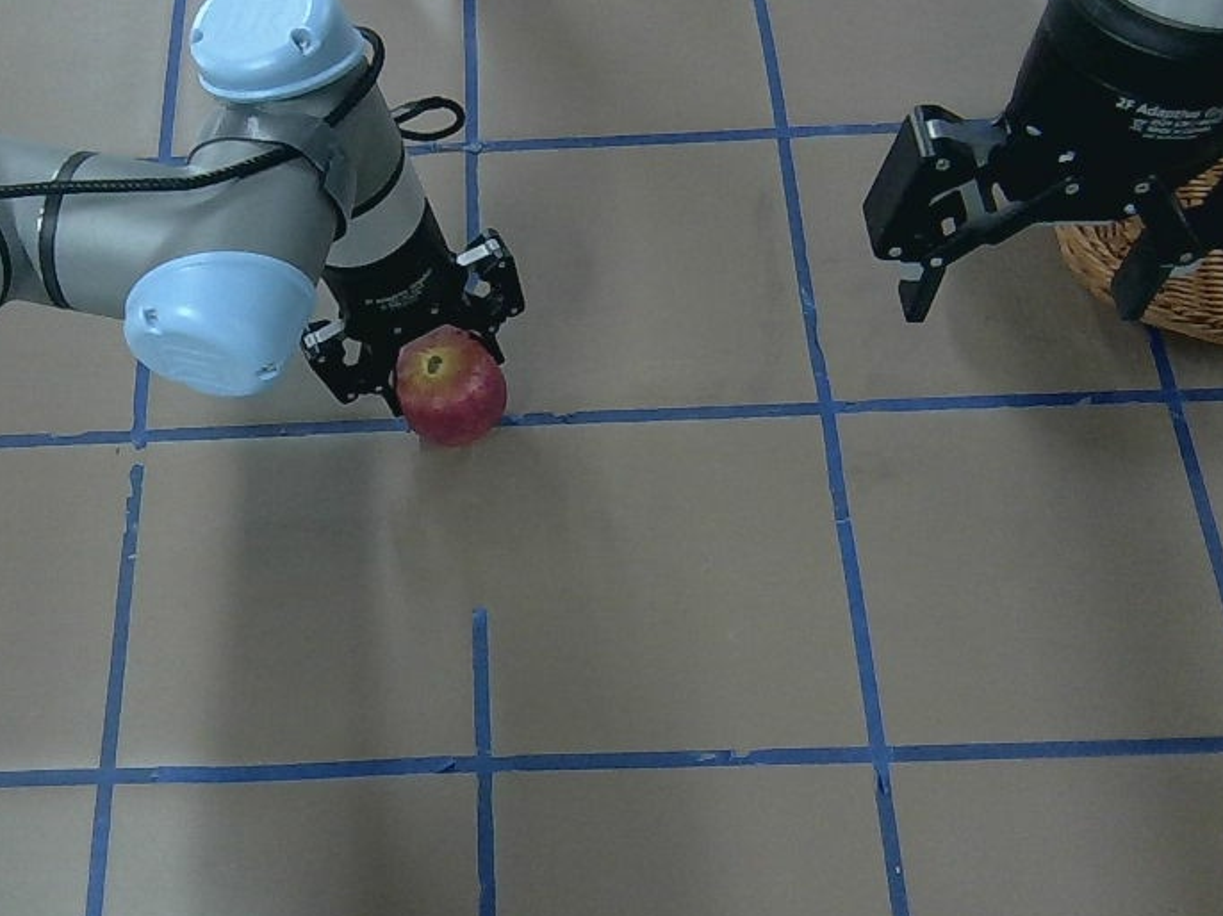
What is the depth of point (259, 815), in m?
0.78
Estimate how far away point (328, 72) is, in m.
0.57
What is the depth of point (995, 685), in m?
0.79
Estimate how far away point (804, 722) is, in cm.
78.6
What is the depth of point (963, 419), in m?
0.86
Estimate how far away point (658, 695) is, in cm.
79.8
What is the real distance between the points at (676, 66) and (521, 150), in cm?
14.5
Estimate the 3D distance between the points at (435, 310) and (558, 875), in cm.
35.0
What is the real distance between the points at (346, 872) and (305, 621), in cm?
16.3
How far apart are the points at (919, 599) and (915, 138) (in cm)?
42.6
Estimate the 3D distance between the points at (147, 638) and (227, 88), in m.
0.41
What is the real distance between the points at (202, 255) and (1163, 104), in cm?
36.1
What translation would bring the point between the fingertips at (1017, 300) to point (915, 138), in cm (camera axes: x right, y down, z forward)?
-7.2, -5.3, -7.4
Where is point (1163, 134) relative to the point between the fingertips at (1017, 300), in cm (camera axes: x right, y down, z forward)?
-1.1, -4.0, -13.2
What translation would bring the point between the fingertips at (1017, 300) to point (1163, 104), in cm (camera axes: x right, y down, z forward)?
-1.6, -4.8, -14.1
